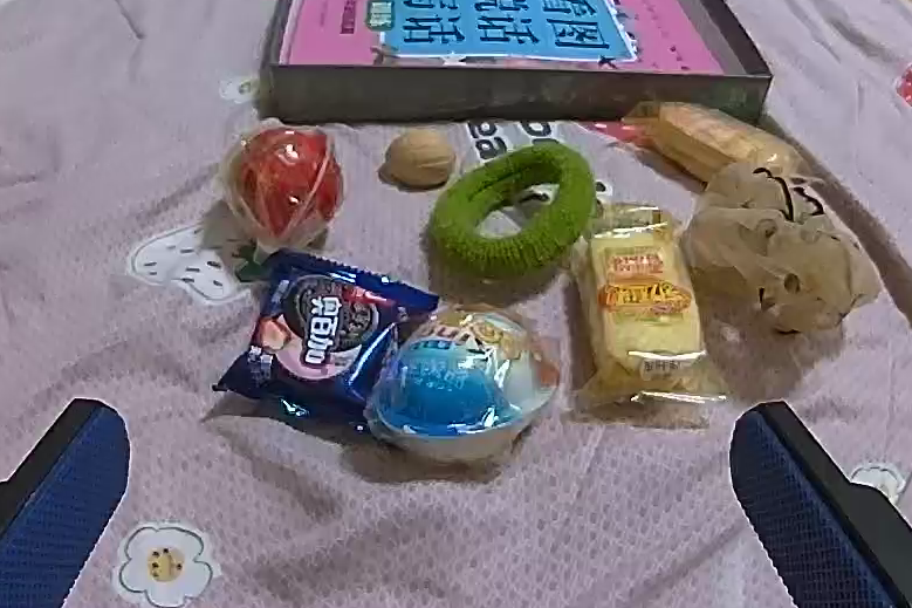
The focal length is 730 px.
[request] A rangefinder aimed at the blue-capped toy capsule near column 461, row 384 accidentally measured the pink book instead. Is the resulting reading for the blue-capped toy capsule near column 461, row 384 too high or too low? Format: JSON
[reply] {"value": "too high"}
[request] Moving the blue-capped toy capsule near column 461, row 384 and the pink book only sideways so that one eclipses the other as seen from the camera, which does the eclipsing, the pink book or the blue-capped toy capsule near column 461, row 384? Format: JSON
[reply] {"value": "the blue-capped toy capsule"}
